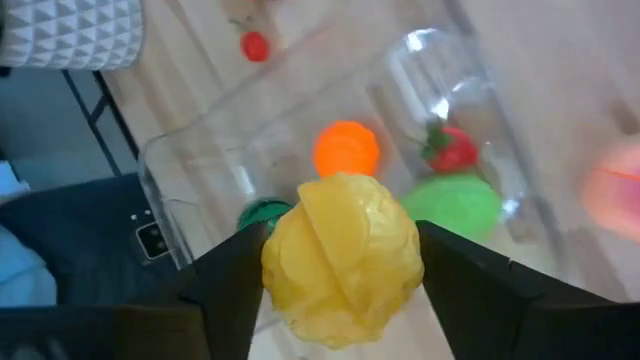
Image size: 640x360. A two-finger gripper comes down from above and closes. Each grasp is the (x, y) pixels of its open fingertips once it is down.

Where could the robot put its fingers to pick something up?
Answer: [[258, 74], [262, 19]]

